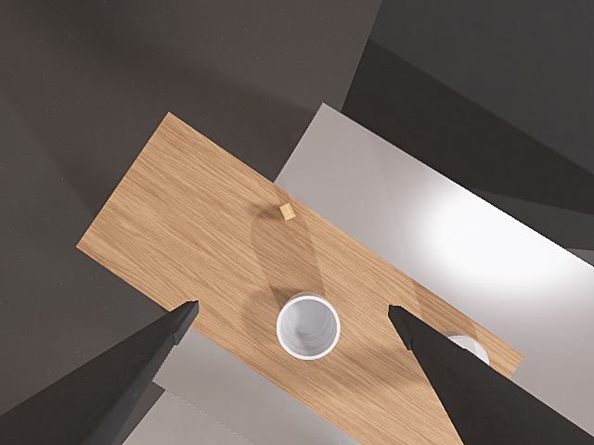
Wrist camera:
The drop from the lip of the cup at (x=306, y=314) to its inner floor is 58 mm.
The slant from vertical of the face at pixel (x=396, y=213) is 90 deg.
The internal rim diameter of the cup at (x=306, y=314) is 76 mm.
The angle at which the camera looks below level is 90 deg.
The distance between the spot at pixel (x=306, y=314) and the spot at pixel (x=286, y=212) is 167 mm.
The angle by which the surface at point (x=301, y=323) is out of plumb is 90 deg.
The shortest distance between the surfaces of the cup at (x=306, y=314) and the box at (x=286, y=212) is 105 mm.
